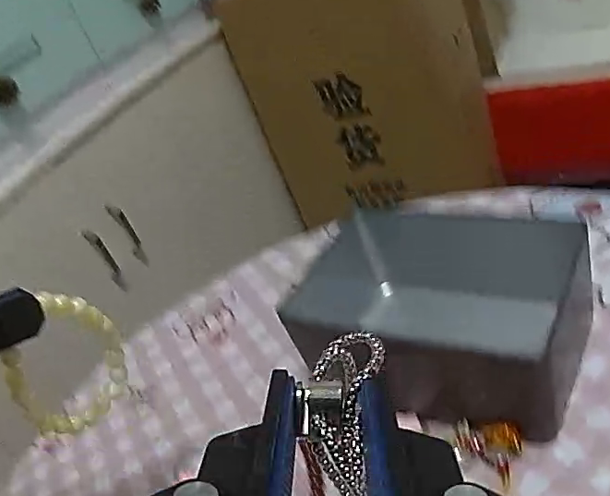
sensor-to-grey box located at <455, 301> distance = 34.6 cm
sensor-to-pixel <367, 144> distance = 119.4 cm
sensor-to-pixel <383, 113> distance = 113.0 cm
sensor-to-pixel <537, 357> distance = 21.3 cm
